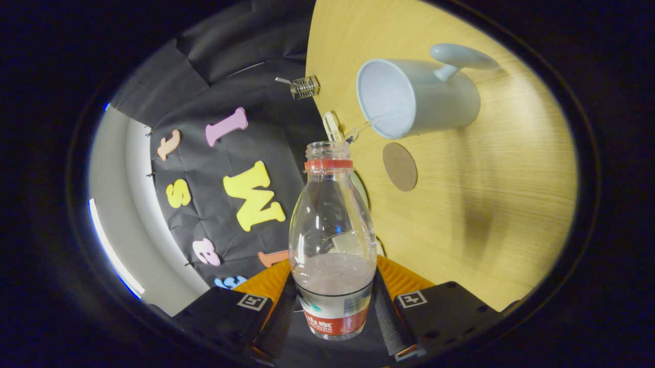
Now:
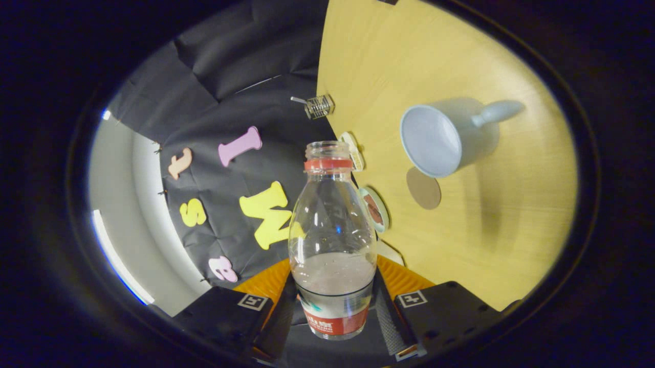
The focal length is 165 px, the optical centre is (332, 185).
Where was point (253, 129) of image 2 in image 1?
[240, 109]
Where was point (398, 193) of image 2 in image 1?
[375, 174]
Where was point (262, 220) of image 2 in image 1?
[244, 200]
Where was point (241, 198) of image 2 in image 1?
[225, 178]
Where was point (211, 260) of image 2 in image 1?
[194, 243]
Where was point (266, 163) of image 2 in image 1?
[251, 143]
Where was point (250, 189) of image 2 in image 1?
[234, 169]
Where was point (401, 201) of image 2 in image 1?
[379, 182]
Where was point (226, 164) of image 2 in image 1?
[212, 144]
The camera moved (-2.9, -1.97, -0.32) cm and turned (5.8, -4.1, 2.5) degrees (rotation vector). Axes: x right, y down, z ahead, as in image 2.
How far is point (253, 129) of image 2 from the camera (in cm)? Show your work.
In image 1: (240, 109)
Lens distortion: too large to triangulate
Depth by eye ≈ 74.9 cm
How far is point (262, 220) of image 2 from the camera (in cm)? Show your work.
In image 1: (244, 200)
Lens distortion: too large to triangulate
Depth by eye ≈ 79.3 cm
